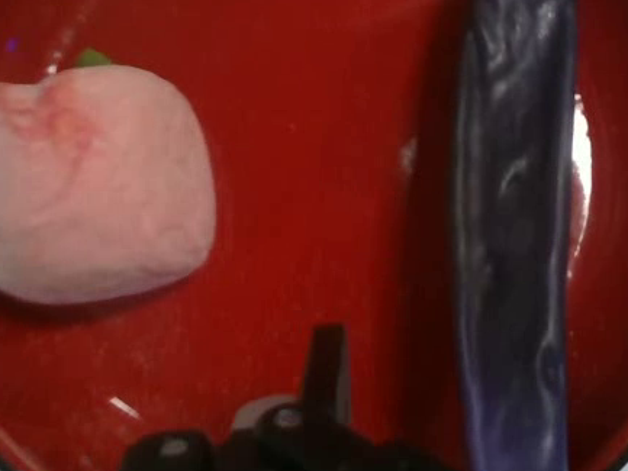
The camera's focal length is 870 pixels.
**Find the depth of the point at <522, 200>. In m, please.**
roughly 0.236 meters

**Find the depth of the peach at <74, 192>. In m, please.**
roughly 0.213 meters

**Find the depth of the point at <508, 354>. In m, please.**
roughly 0.226 meters

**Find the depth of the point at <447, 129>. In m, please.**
roughly 0.281 meters

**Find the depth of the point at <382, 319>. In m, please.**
roughly 0.274 meters

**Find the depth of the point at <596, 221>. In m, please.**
roughly 0.277 meters

